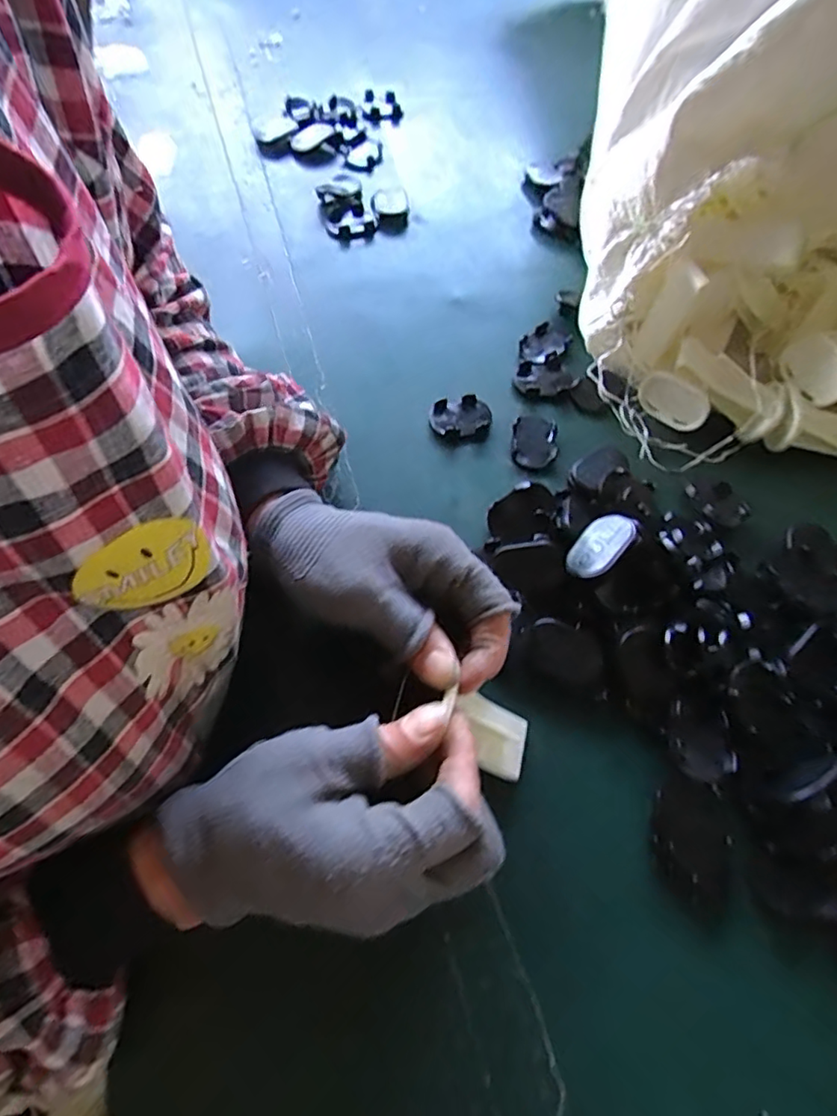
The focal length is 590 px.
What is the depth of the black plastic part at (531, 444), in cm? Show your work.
Edges: (534, 415), (534, 474)
Real size: about 4.0 cm
Apparent size = 474 - 415 = 59 px
Depth = focal length * real size / apparent size = 590 * 4.0 / 59 = 40.0 cm
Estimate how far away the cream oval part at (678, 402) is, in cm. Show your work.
Edges: (640, 383), (706, 420)
Real size: about 5.3 cm
Apparent size = sqrt((706 - 640)^2 + (420 - 383)^2) = 76 px
Depth = focal length * real size / apparent size = 590 * 5.3 / 76 = 41.1 cm
